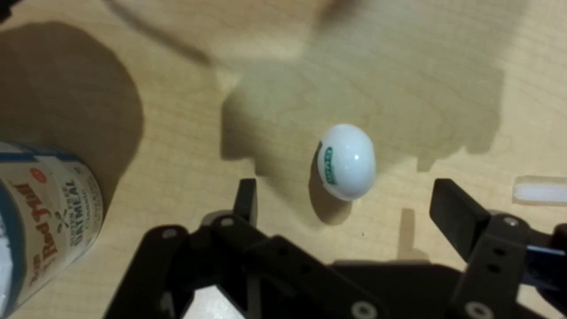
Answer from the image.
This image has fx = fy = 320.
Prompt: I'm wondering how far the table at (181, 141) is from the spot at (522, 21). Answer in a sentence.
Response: The Euclidean distance from the spot at (522, 21) to the table at (181, 141) measures 20.9 centimetres.

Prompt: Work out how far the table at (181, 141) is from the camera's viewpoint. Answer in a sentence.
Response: From where the picture was taken, the table at (181, 141) is about 18.6 centimetres away.

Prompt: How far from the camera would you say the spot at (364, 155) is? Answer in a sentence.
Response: The distance from the camera to the spot at (364, 155) is 14.6 centimetres.

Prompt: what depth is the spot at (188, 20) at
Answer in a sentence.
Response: Along the camera's viewing axis, the spot at (188, 20) is 18.1 centimetres out.

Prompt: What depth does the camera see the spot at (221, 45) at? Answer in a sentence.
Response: The distance from the camera to the spot at (221, 45) comes out to 18.3 centimetres.

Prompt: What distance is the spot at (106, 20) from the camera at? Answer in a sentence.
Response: The spot at (106, 20) is at a depth of 17.9 centimetres.

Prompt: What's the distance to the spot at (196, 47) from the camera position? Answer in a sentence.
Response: Relative to the camera, the spot at (196, 47) sits at a depth of 18.2 centimetres.

